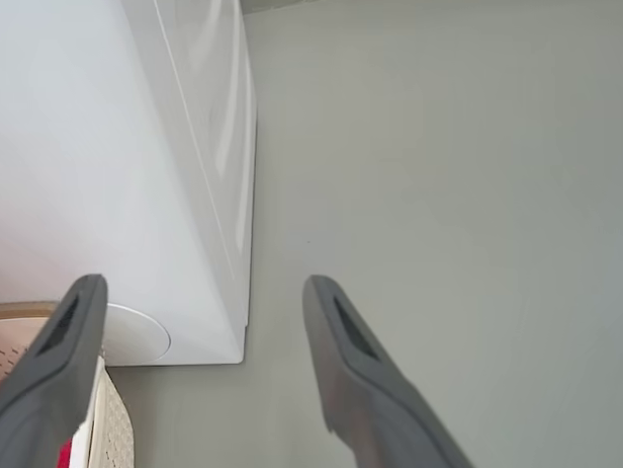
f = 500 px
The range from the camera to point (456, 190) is 57.0 centimetres.
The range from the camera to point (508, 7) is 78.6 centimetres.
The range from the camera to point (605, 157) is 57.9 centimetres.
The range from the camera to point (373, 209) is 56.5 centimetres.
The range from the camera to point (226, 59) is 45.6 centimetres.
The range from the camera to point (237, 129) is 48.9 centimetres.
